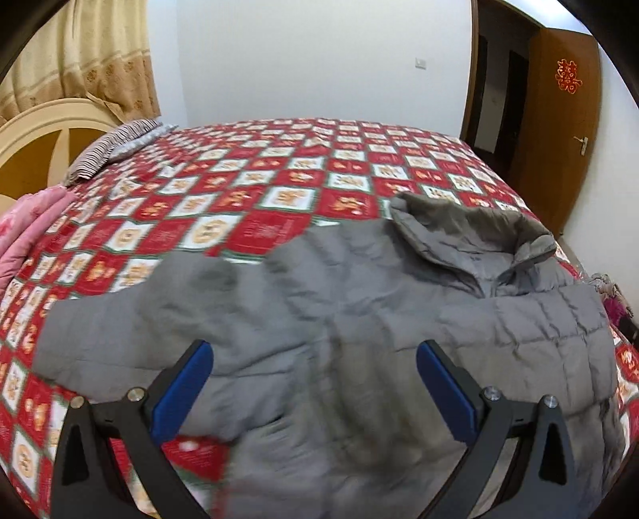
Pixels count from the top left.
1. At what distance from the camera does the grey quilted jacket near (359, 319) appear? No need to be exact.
23 centimetres
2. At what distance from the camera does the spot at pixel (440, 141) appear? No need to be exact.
84 centimetres
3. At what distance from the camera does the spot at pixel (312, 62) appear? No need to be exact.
149 centimetres
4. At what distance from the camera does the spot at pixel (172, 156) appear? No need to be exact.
73 centimetres
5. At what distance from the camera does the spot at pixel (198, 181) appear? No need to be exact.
52 centimetres
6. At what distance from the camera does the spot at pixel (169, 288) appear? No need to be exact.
21 centimetres
